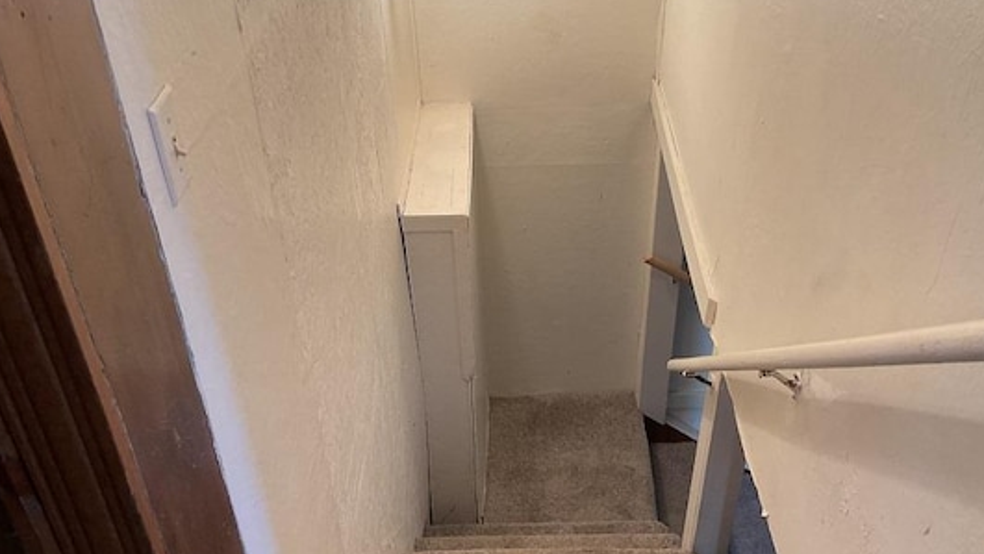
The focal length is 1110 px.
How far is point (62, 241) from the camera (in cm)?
90.4
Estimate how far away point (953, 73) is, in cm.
114.5
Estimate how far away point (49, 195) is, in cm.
89.2
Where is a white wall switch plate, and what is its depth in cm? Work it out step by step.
Location: (169, 143)
Endpoints: (164, 86), (176, 204)
Apparent span = √((176 − 164)² + (204 − 86)²) = 119 px
Real span ≈ 11.8 cm
Distance = focal length × real span ÷ apparent span = 1110 × 11.8 ÷ 119 = 110.1 cm
